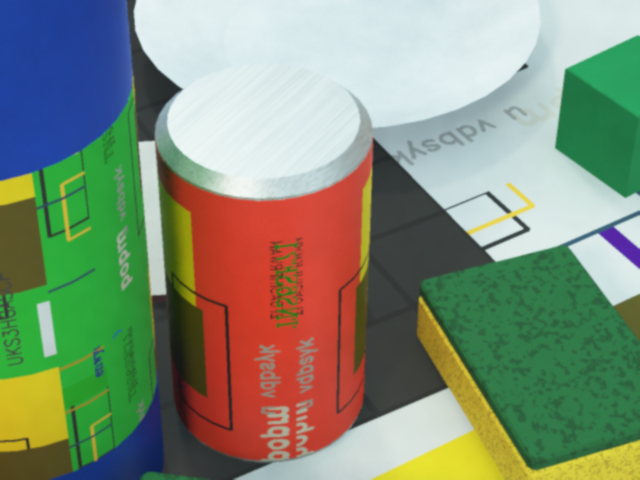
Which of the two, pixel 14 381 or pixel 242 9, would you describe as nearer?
pixel 14 381

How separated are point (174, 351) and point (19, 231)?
0.398 ft

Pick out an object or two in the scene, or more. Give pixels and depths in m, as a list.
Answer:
- can (266, 258): 0.482 m

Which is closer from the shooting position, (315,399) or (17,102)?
(17,102)

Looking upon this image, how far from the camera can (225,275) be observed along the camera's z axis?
0.489 meters

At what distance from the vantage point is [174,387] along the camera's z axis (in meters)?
0.552

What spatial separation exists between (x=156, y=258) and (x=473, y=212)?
0.128m

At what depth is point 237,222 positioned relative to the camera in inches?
18.64

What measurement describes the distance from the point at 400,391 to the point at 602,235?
0.119 meters

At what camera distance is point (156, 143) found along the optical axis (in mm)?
486

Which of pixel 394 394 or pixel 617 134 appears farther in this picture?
pixel 617 134

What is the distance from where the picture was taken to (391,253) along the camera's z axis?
628 millimetres

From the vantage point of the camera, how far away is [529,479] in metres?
0.519

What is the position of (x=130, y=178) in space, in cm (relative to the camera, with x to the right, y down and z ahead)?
(-5.3, -1.7, 45.2)

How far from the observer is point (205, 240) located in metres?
0.483

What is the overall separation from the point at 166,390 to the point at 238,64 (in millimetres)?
196

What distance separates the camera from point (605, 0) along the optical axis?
2.517 feet

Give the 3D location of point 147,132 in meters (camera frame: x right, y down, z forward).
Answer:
(-0.073, -0.045, 0.685)
